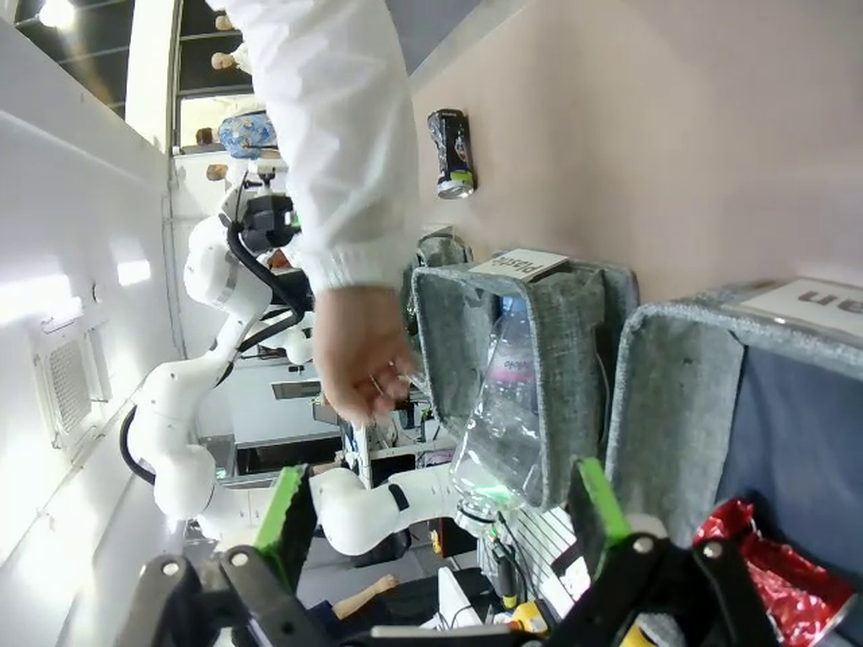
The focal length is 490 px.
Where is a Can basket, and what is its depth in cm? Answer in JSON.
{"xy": [674, 406], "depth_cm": 32.0}
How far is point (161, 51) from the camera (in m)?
3.58
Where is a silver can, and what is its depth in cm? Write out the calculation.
Location: (452, 151)
Edges: (438, 155), (471, 151)
Apparent size = √((471 - 438)² + (155 - 151)²) = 33 px
Physical size ≈ 4.8 cm
Distance = focal length · physical size / apparent size = 490 · 4.8 / 33 = 71.3 cm
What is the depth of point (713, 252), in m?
0.31
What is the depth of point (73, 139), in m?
2.38
